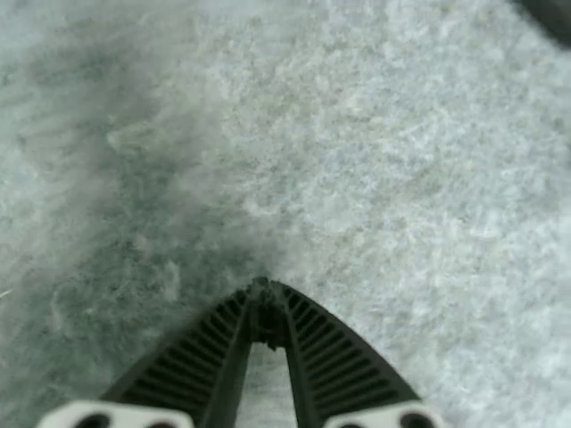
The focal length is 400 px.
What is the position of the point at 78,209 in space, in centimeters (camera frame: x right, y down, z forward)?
(-7.4, -0.2, 13.8)

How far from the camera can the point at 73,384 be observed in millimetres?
131

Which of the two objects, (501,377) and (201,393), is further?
(501,377)

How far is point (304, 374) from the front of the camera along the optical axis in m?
0.089

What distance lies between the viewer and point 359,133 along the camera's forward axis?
0.140 metres

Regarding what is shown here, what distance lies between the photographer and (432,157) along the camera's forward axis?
0.452 ft

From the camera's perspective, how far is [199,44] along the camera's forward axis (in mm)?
148

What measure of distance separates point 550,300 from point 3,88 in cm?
20.6

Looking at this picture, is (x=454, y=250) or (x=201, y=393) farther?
(x=454, y=250)

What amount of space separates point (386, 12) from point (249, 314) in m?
0.116

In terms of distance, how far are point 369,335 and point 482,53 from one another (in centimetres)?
10.6

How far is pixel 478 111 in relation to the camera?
0.459 ft

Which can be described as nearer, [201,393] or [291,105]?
[201,393]

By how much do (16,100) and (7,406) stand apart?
10.7cm

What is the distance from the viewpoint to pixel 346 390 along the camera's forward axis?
84 mm

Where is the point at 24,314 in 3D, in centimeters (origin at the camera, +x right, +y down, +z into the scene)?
(-9.0, 3.3, 13.3)

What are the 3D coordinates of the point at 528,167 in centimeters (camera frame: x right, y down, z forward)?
(7.8, -1.6, 13.6)

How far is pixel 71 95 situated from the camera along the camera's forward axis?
5.78 inches

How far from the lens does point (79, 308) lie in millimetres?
133

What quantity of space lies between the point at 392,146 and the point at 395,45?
37mm

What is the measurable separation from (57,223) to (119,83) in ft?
0.178
